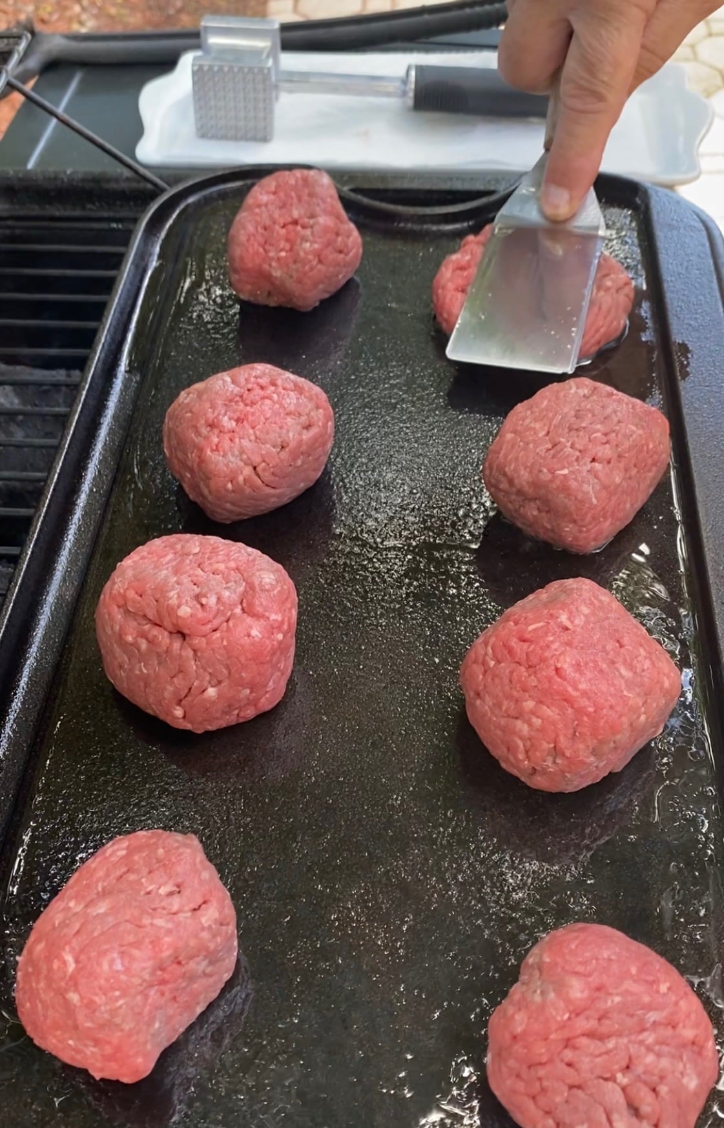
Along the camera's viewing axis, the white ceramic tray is 0.741 m out.
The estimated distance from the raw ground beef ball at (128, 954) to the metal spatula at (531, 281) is 0.340 m.
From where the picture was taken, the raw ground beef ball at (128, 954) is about 0.397 m away.
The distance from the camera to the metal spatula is 0.571 m.
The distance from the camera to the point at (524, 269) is 0.573 m.
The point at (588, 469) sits 0.497 m from the camera.
